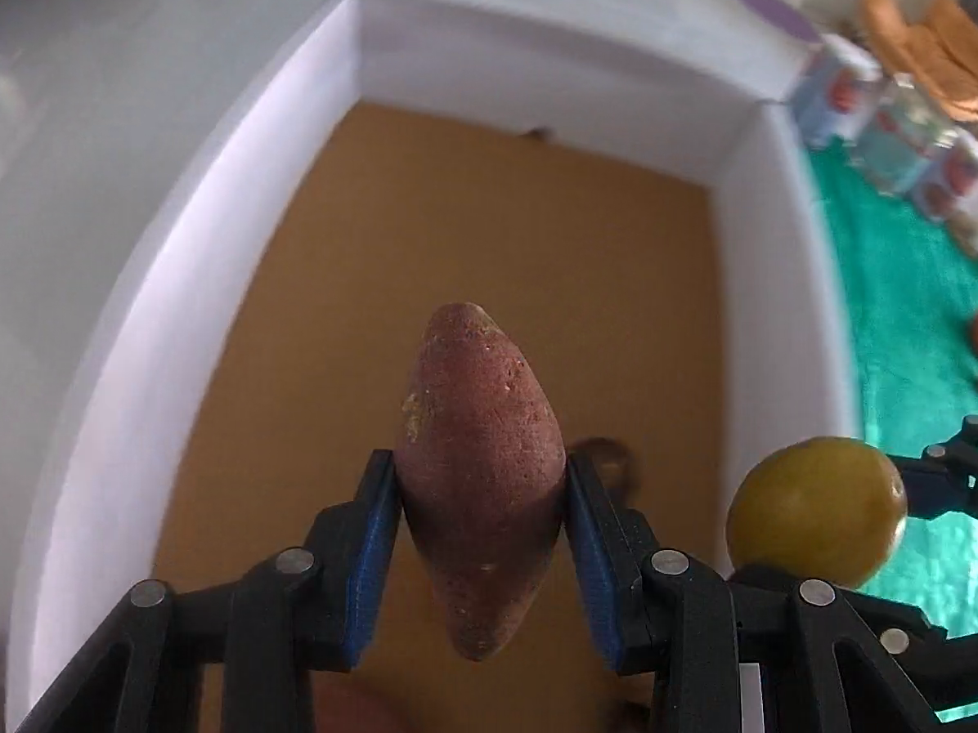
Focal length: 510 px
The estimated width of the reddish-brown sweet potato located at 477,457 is 0.035 m.
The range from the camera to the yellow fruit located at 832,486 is 0.099 m.
